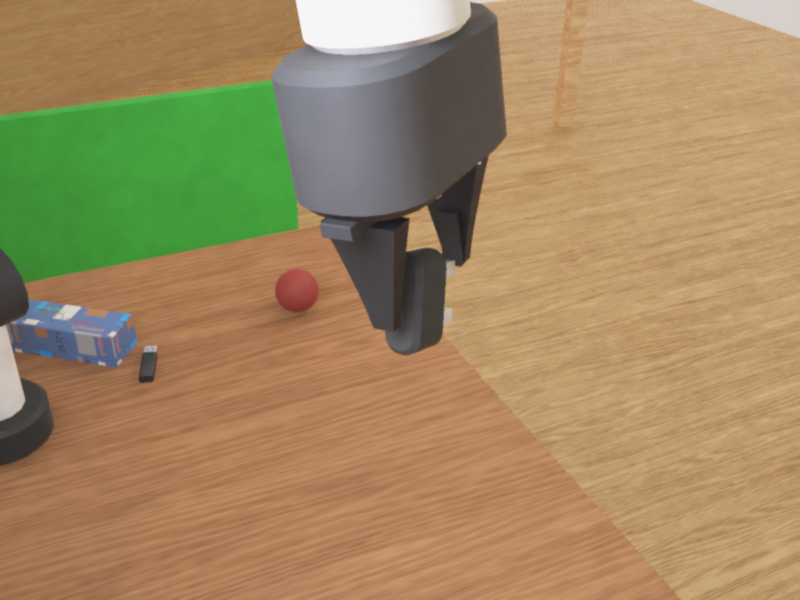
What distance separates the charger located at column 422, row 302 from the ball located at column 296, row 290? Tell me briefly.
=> Best guess: 1.9 feet.
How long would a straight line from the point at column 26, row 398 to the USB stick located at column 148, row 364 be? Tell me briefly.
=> 0.4 feet
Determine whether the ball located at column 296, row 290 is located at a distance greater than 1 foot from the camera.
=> yes
